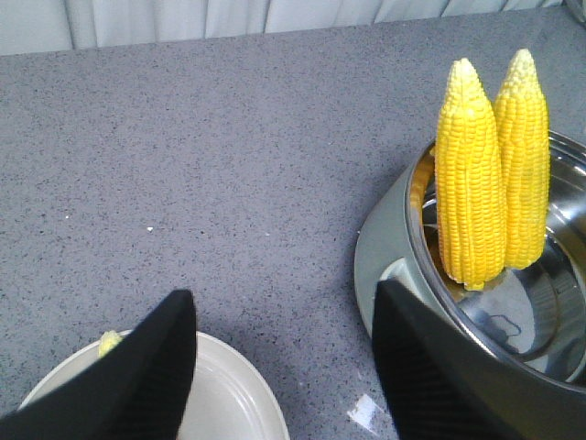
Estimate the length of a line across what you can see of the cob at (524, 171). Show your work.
True size ≈ 17.4 cm
Edge pixels: (517, 53), (531, 263)
Size in pixels = √((531 - 517)² + (263 - 53)²) = 210 px
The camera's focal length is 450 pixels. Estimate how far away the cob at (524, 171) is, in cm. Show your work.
Depth = focal length × true size / size in pixels = 450 × 17.4 / 210 = 37.3 cm
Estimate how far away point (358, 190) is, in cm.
50.2
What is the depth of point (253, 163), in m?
0.50
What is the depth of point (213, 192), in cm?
46.6
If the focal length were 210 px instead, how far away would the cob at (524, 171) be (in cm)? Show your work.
Depth = focal length × true size / size in pixels = 210 × 17.4 / 210 = 17.4 cm
